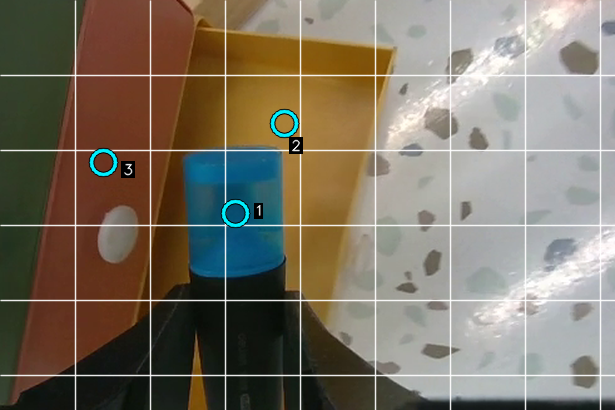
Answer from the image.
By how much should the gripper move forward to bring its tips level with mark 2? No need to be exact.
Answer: 0.14 m.
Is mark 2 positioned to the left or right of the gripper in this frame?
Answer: Right.
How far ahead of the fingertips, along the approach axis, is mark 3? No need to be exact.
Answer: 0.04 m.
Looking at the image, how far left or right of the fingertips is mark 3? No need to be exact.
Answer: Left: 0.05 m.
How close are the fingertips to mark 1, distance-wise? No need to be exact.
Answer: 0.04 m.
